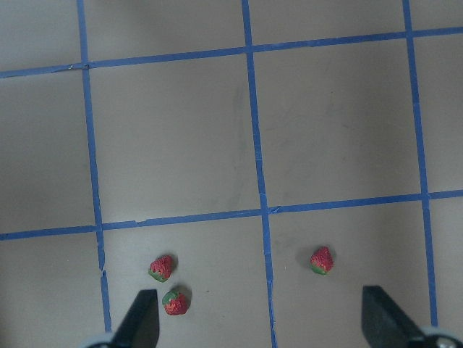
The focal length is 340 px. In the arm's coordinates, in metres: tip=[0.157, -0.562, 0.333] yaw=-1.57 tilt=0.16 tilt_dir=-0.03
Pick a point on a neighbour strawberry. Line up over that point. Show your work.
Neighbour strawberry: pixel (174, 301)
Spot straight below the gripper: (242, 227)
Error right in the picture ≈ -0.097 m
Error up in the picture ≈ -0.097 m
Picture right, in the arm's axes = (cos(yaw), sin(yaw)) = (cos(-1.57), sin(-1.57)) = (0.001, -1.000)
Picture up, in the arm's axes = (-sin(yaw), cos(yaw)) = (1.000, 0.001)
Move = error right × picture right + error up × picture up = -0.097 × (0.001, -1.000) + (-0.097) × (1.000, 0.001) = (-0.097, 0.097) m
Target = tip + move = (0.157, -0.562) + (-0.097, 0.097) = (0.060, -0.465) m
Length of the move = √((-0.097)² + 0.097²) = 0.137 m
Already lined up (within 0.02 m)? 0.137 ≥ 0.02, so no
